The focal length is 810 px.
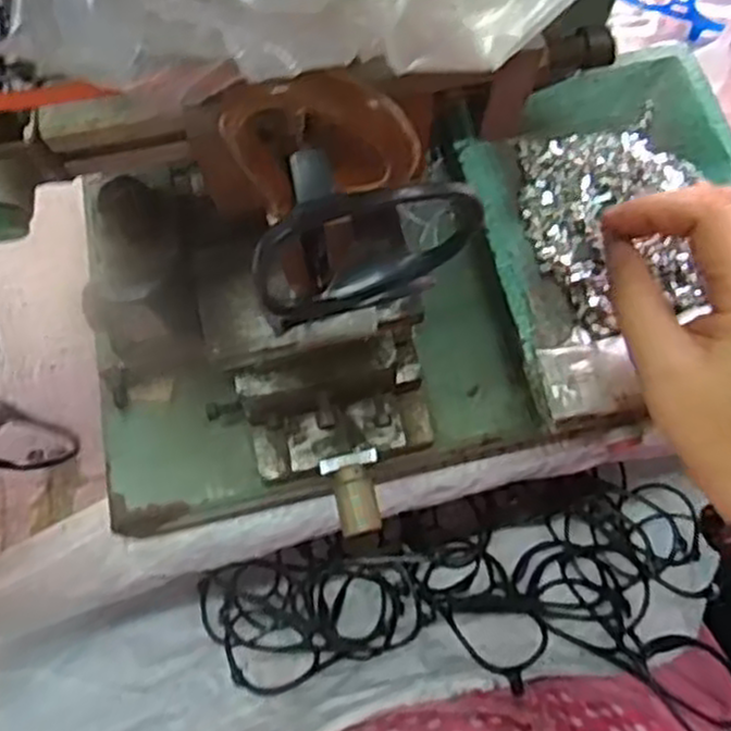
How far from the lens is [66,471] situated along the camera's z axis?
0.46 metres

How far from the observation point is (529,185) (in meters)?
0.43

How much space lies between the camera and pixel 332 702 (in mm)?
530

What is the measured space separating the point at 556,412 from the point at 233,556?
19.1 centimetres

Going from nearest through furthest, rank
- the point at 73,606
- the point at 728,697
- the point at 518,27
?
the point at 518,27 < the point at 73,606 < the point at 728,697

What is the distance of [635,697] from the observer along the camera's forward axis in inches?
21.09

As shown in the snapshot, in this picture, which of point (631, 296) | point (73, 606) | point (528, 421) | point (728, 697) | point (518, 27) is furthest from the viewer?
point (728, 697)

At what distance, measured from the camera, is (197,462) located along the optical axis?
419mm

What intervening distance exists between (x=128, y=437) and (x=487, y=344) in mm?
187

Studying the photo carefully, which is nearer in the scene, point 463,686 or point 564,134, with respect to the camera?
point 564,134

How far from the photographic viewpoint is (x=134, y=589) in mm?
468

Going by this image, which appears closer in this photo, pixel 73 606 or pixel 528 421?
pixel 528 421

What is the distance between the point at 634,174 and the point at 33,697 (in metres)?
0.51

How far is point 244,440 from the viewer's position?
1.391 feet

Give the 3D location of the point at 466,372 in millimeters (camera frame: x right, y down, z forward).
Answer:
(51, -1, 422)

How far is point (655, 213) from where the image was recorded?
335 millimetres

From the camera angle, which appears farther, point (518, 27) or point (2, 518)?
point (2, 518)

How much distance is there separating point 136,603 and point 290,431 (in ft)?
0.91

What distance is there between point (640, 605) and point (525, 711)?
0.14 meters

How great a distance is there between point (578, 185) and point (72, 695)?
461 millimetres

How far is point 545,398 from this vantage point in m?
0.39

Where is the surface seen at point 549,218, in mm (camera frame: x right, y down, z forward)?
(98, -81, 423)

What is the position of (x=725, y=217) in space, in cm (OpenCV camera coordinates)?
(14.3, -6.1, 31.7)
